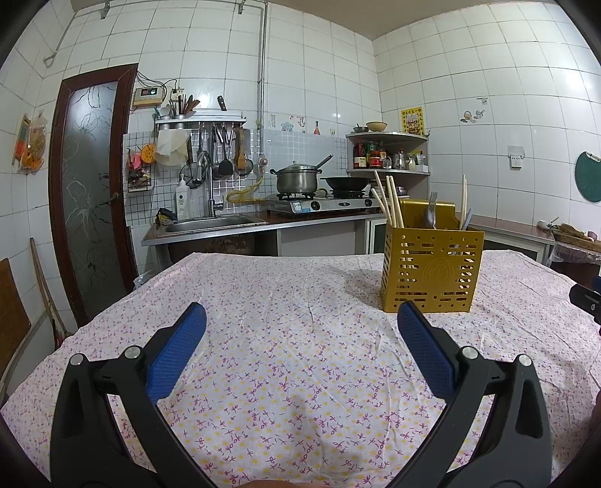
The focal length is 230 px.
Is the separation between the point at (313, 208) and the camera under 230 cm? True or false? true
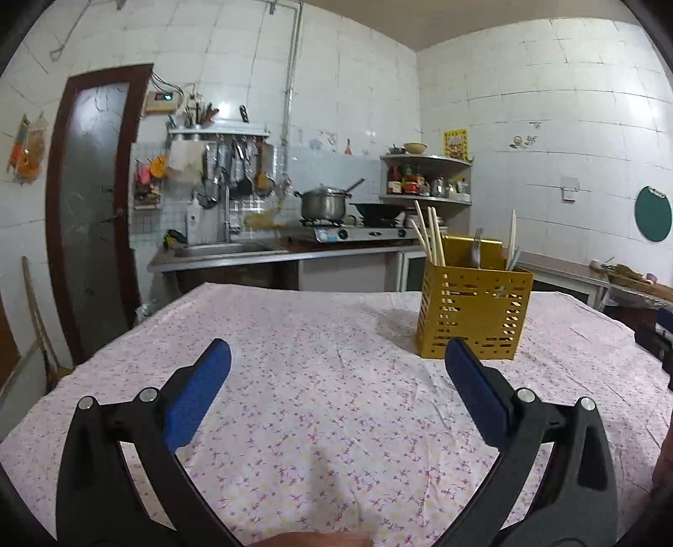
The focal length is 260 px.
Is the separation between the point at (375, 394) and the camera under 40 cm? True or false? true
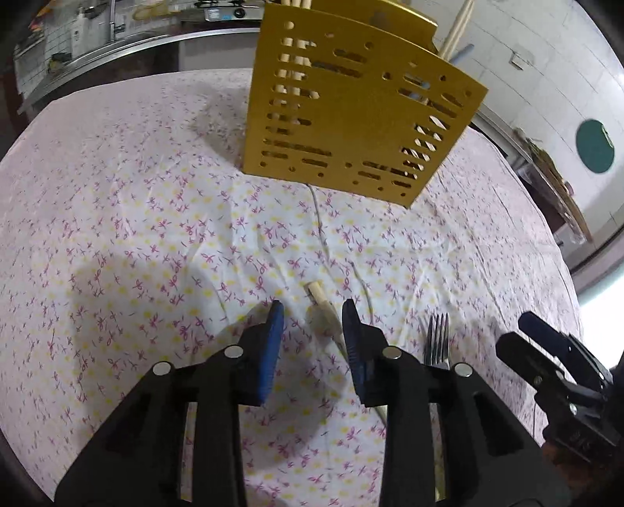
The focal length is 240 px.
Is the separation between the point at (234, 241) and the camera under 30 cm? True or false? true
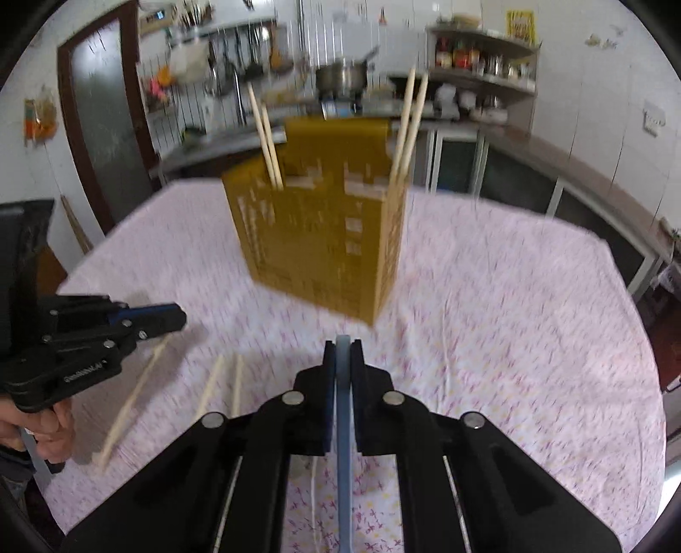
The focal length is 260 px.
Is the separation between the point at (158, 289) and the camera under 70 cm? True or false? true
